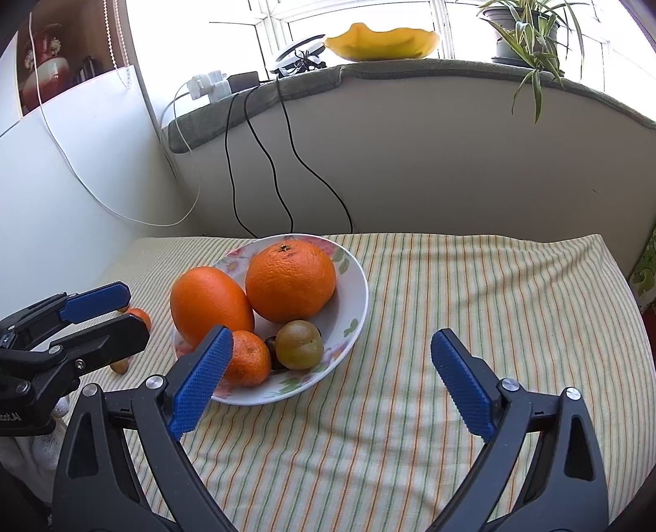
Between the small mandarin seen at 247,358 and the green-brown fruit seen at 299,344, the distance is 34mm.
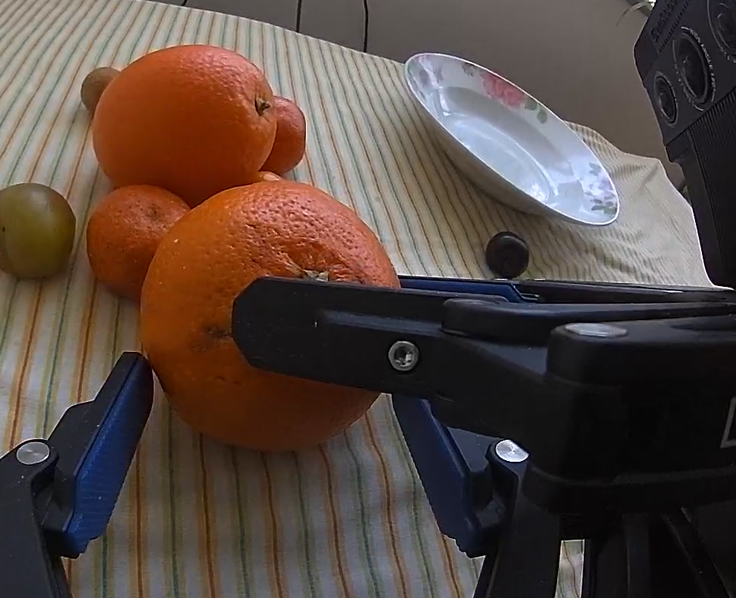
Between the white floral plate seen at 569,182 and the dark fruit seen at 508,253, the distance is 132mm.
